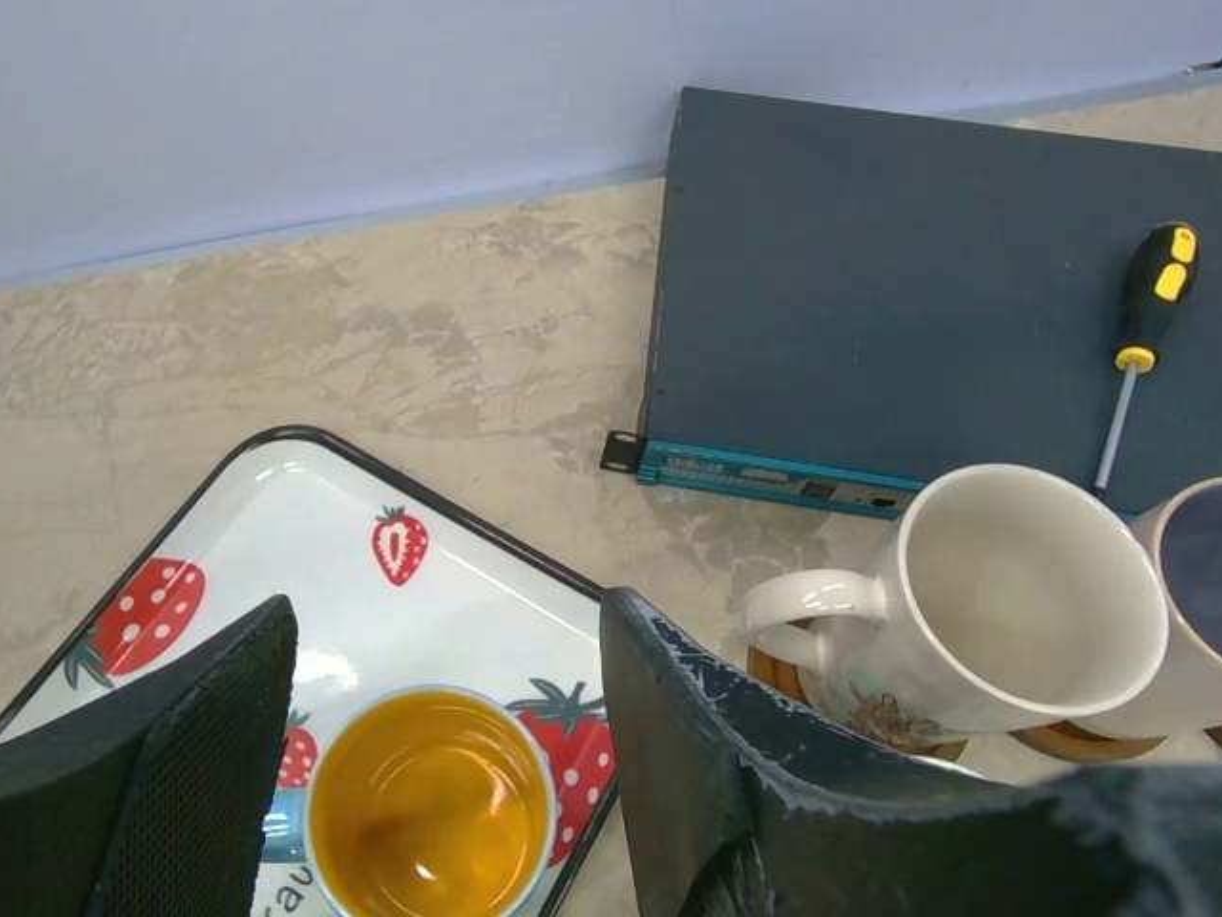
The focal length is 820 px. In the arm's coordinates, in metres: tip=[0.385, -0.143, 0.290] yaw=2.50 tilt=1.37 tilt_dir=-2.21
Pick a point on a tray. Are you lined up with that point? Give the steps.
Tray: pixel (432, 602)
Spot straight below the gripper: (471, 778)
Gap right in the image ≈ -0.024 m
Gap up in the image ≈ 0.103 m
Image right, in the arm's axes = (cos(yaw), sin(yaw)) = (cos(2.50), sin(2.50)) = (-0.801, 0.598)
Image up, in the arm's axes = (-sin(yaw), cos(yaw)) = (-0.598, -0.801)
Move = gap right × image right + gap up × image up = -0.024 × (-0.801, 0.598) + 0.103 × (-0.598, -0.801) = (-0.042, -0.097) m
Target = tip + move = (0.385, -0.143) + (-0.042, -0.097) = (0.343, -0.240) m
Length of the move = √((-0.042)² + (-0.097)²) = 0.106 m
Lined up (within 0.02 m)? 0.106 ≥ 0.02, so no
